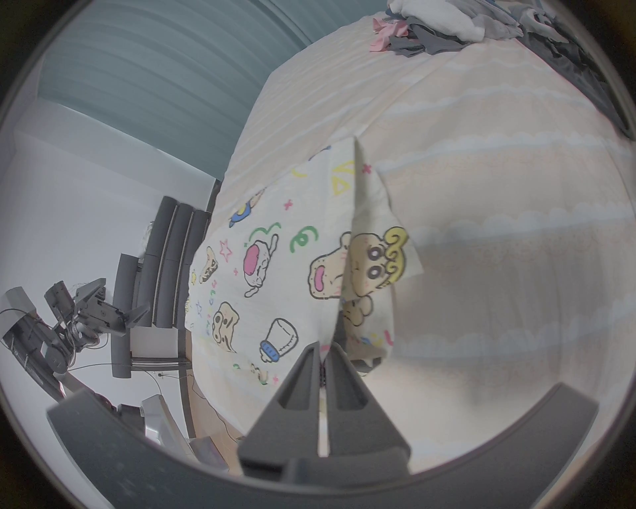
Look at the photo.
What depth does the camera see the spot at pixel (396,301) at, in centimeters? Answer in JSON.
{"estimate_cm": 11.4}
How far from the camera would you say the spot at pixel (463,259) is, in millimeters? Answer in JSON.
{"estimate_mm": 94}
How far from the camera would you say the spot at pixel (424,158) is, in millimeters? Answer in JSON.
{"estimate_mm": 124}
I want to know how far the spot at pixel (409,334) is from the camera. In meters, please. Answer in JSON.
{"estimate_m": 0.102}
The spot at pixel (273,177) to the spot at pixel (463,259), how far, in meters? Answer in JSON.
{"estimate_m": 0.273}
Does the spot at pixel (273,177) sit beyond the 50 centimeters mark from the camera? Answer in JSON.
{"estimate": false}
